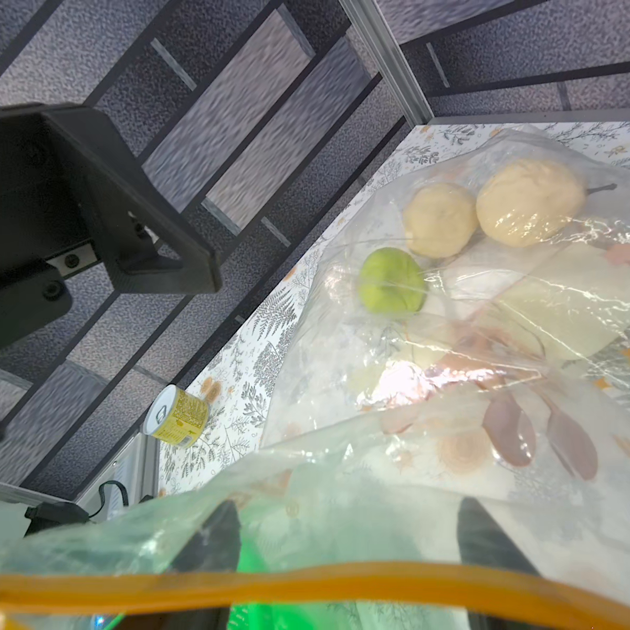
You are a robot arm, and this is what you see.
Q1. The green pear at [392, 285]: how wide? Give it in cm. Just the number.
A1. 6.9

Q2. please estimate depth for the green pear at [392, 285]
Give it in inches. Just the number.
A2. 13.8

